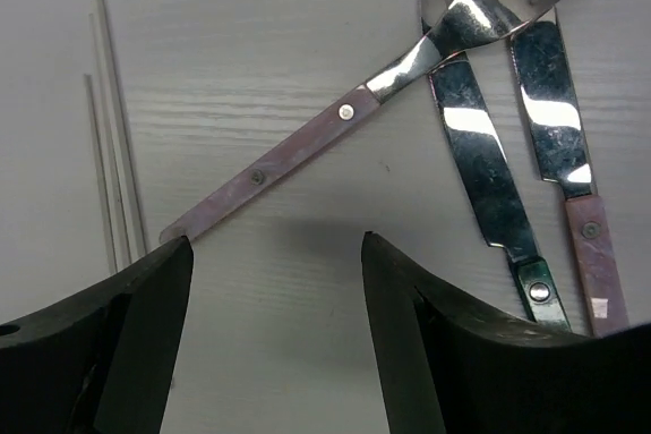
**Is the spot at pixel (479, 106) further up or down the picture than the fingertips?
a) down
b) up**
b

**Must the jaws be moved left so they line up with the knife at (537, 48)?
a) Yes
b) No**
b

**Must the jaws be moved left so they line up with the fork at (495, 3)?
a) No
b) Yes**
a

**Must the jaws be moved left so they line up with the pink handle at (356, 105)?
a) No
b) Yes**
a

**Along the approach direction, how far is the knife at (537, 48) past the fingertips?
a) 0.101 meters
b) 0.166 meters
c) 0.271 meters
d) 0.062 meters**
d

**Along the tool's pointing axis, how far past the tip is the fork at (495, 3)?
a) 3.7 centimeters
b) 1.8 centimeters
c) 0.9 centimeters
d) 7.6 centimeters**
d

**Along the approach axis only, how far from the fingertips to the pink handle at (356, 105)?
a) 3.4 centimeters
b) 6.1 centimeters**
b

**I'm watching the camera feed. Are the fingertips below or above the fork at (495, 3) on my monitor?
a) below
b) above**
a

